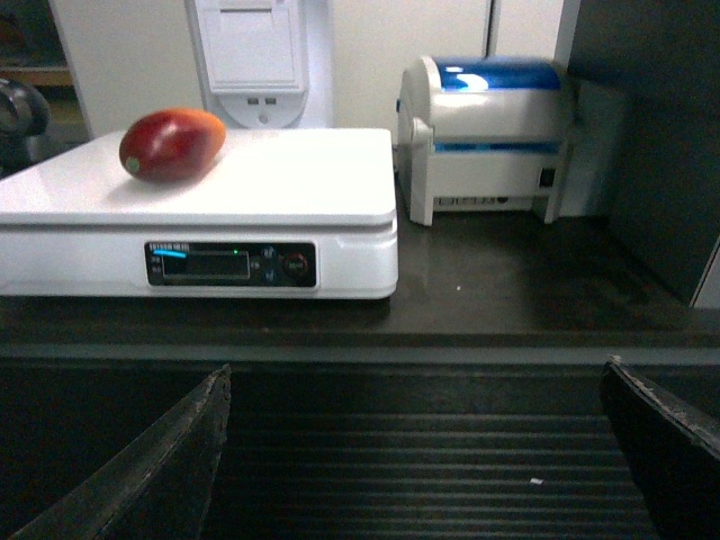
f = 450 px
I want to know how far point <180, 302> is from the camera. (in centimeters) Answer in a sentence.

Measured from the camera, point <180, 302> is 38.3 cm away.

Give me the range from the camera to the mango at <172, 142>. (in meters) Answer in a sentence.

From the viewpoint of this photo, the mango at <172, 142> is 0.360 m away.

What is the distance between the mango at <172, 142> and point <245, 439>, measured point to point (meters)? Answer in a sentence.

The estimated distance from point <245, 439> to the mango at <172, 142> is 0.260 m.

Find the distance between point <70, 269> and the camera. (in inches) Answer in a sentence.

Point <70, 269> lies at roughly 13.9 in from the camera.

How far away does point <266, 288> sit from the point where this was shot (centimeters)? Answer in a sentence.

Point <266, 288> appears at a camera distance of 34.8 cm.

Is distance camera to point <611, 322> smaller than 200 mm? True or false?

False.

